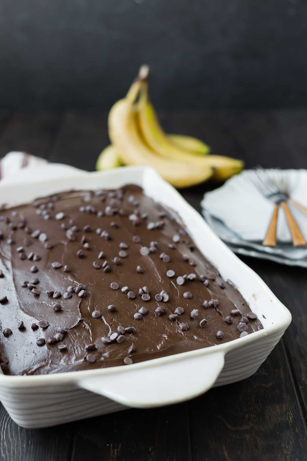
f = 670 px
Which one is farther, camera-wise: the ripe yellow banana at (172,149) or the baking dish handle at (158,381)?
ripe yellow banana
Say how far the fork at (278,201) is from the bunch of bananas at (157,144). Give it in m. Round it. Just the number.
0.23
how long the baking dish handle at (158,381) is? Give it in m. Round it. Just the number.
0.12
